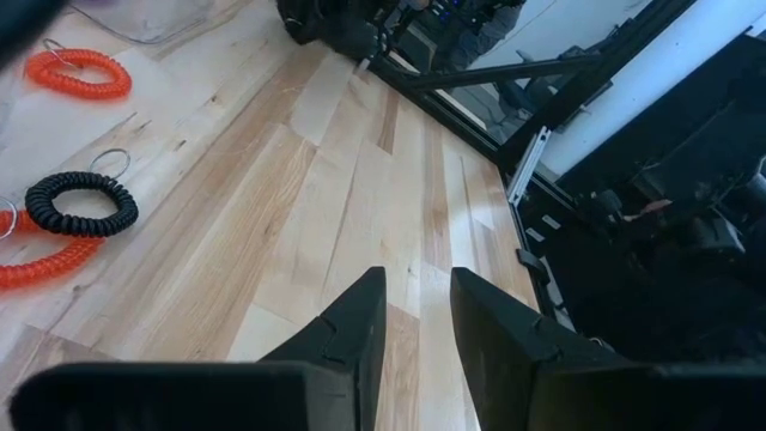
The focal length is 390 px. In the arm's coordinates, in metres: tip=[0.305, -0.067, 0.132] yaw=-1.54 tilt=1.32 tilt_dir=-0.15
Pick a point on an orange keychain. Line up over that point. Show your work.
Orange keychain: at (52, 59)
Going straight down, the gripper lands: below the picture
Error right in the picture ≈ -0.199 m
Error up in the picture ≈ 0.193 m
Picture right, in the arm's axes = (cos(yaw), sin(yaw)) = (cos(-1.54), sin(-1.54)) = (0.031, -1.000)
Picture up, in the arm's axes = (-sin(yaw), cos(yaw)) = (1.000, 0.031)
Move = error right × picture right + error up × picture up = -0.199 × (0.031, -1.000) + 0.193 × (1.000, 0.031) = (0.187, 0.205) m
Goal = tip + move = (0.305, -0.067) + (0.187, 0.205) = (0.492, 0.138) m
Distance to move = √(0.187² + 0.205²) = 0.277 m
Lined up already (within 0.02 m)? 0.277 ≥ 0.02, so no
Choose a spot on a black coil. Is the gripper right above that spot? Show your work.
Black coil: at (60, 223)
Going straight down, the gripper lands: below the picture
Error right in the picture ≈ -0.121 m
Error up in the picture ≈ 0.070 m
Picture right, in the arm's axes = (cos(yaw), sin(yaw)) = (cos(-1.54), sin(-1.54)) = (0.031, -1.000)
Picture up, in the arm's axes = (-sin(yaw), cos(yaw)) = (1.000, 0.031)
Move = error right × picture right + error up × picture up = -0.121 × (0.031, -1.000) + 0.070 × (1.000, 0.031) = (0.066, 0.123) m
Goal = tip + move = (0.305, -0.067) + (0.066, 0.123) = (0.371, 0.056) m
Distance to move = √(0.066² + 0.123²) = 0.140 m
Lined up (within 0.02 m)? 0.140 ≥ 0.02, so no
